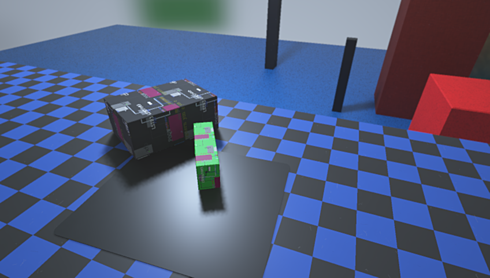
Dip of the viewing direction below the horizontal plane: 32°
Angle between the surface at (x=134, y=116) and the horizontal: 0°
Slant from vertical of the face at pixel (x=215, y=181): 0°
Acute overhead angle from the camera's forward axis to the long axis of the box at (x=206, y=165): 11°
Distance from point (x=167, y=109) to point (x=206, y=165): 14 cm
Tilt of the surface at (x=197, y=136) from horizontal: 1°
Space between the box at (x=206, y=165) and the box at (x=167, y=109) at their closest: 2 cm
